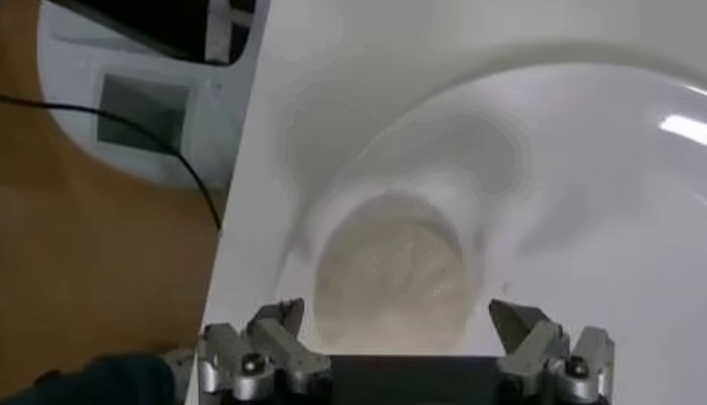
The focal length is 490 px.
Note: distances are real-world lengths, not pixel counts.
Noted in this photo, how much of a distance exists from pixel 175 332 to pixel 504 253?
1.02 meters

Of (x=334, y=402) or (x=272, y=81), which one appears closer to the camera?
(x=334, y=402)

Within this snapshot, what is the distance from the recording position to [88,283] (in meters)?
1.16

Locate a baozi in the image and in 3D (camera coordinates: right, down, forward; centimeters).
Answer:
[393, 274], at (1.8, 3.3, 22.5)

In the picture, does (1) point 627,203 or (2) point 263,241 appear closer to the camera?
(1) point 627,203

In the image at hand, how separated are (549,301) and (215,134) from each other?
710 millimetres

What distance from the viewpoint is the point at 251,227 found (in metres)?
0.30

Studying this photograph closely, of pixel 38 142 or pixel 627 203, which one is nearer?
pixel 627 203

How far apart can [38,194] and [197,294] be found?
18.59 inches

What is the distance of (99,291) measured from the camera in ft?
3.80

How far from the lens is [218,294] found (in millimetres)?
296

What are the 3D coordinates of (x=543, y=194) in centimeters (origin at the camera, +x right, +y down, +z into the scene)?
(10.4, -0.4, 26.1)

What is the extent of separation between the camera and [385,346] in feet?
0.72

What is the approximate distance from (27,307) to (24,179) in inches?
12.02

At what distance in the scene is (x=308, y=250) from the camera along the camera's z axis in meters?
0.26

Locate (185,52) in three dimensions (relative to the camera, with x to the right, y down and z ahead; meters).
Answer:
(-0.281, -0.252, 0.826)

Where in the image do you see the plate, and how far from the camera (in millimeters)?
[639,218], 253 millimeters

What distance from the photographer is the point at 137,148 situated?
0.90 m

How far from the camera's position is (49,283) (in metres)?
1.18
